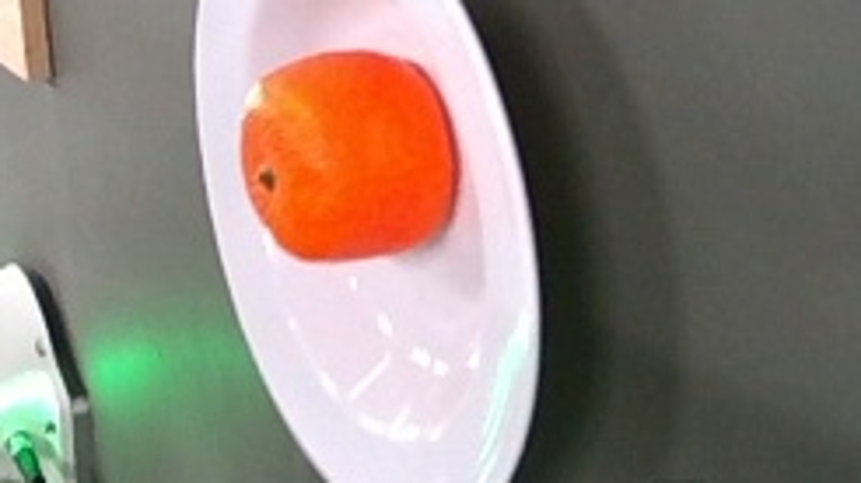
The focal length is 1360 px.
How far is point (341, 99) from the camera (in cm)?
39.7
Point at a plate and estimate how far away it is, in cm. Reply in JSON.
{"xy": [397, 362], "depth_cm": 44.0}
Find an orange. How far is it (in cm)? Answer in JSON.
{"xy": [344, 134], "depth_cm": 39.2}
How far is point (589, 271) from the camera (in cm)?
36.5
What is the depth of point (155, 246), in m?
0.703
